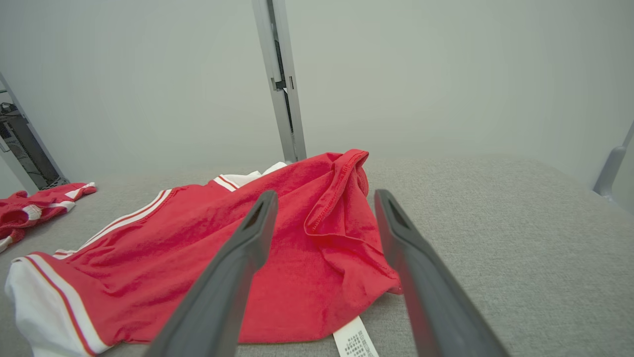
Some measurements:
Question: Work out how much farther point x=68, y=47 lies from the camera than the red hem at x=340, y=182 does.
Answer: 449 millimeters

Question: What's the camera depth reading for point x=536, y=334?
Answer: 175 millimeters

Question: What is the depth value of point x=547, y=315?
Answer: 185 millimeters

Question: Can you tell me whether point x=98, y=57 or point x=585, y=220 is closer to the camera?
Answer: point x=585, y=220

